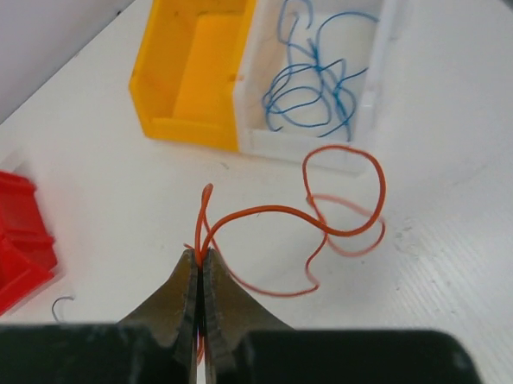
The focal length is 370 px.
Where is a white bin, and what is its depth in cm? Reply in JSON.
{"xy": [295, 147], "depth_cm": 35.2}
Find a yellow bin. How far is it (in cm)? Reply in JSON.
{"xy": [183, 129], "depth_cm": 40.0}
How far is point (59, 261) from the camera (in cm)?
50.2
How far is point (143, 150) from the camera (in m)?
0.470
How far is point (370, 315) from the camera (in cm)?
33.7
